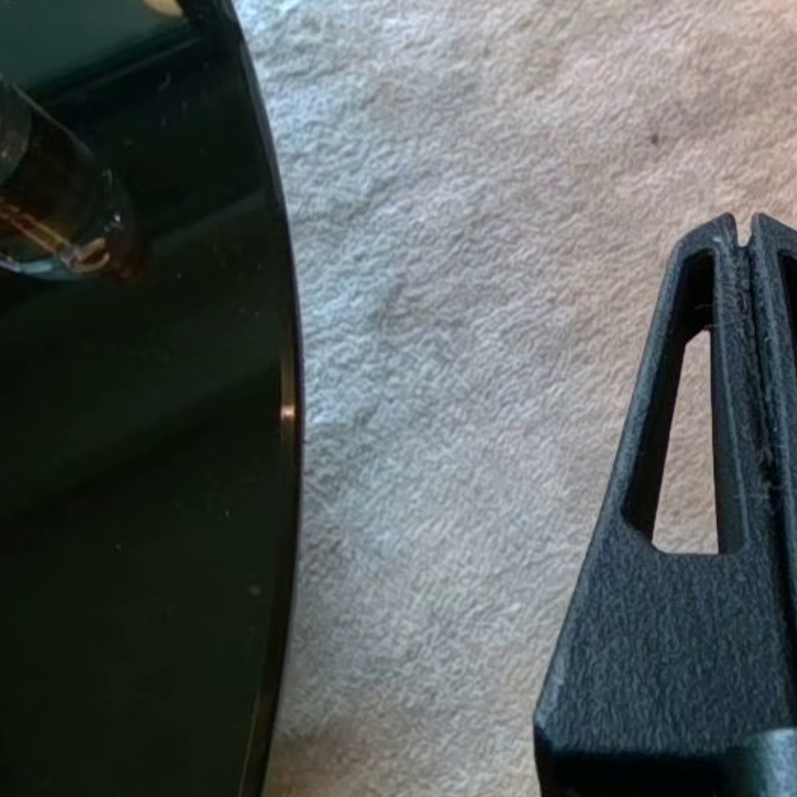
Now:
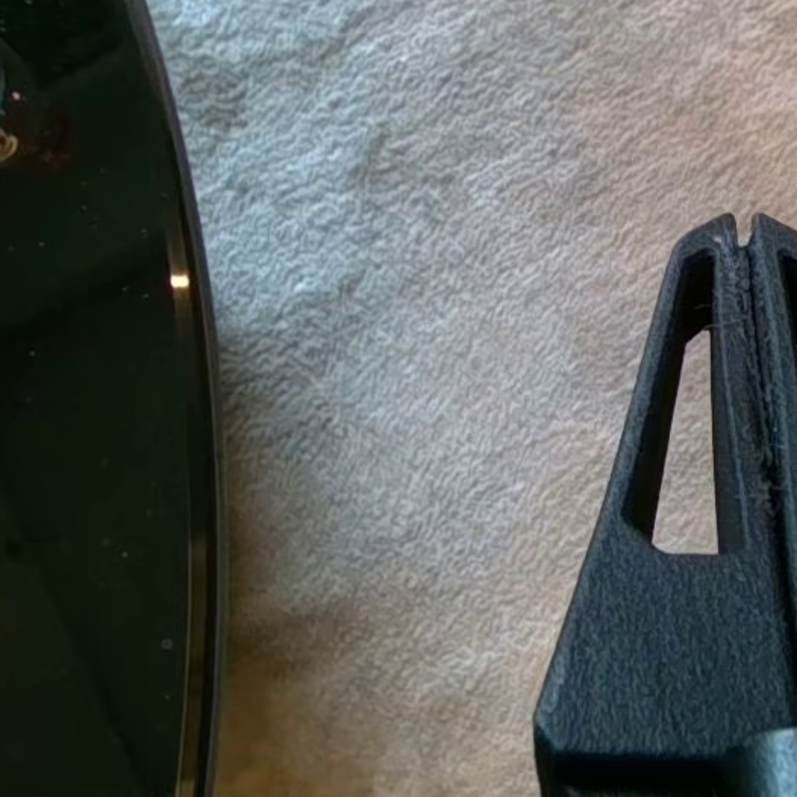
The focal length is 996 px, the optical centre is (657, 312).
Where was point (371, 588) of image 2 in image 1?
[370, 708]
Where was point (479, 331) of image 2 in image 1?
[481, 459]
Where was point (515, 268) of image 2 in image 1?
[516, 403]
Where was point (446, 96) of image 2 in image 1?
[458, 251]
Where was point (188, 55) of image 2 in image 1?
hidden
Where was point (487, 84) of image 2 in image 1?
[494, 240]
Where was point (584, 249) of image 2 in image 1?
[578, 385]
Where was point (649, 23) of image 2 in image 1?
[637, 190]
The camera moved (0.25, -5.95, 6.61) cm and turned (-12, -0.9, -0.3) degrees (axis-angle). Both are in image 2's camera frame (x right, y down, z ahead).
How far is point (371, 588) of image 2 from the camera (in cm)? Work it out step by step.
Match in image 1: (370, 708)
Lens distortion: small
Corrected for the turn = (370, 708) rotated by (12, 0.9, 0.3) degrees = (401, 479)
Parallax in y = 479 − 588 = -109 px
Pixels from centre = 479 − 312 = 167 px
Depth = (focal length × move down − pixels from centre × move ahead) / parallax = (996 × (-5.95) − 167 × 6.61) / (-109) = (-5926.2 − 1103.87) / (-109) = -7030.07 / (-109) = 64.5 cm
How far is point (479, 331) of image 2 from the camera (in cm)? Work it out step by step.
Match in image 1: (481, 459)
Lens distortion: small
Corrected for the turn = (481, 459) rotated by (12, 0.9, 0.3) degrees = (498, 248)
Parallax in y = 248 − 331 = -83 px
Pixels from centre = 248 − 312 = -64 px
Depth = (focal length × move down − pixels from centre × move ahead) / parallax = (996 × (-5.95) − (-64) × 6.61) / (-83) = (-5926.2 − (-423.04)) / (-83) = -5503.16 / (-83) = 66.3 cm
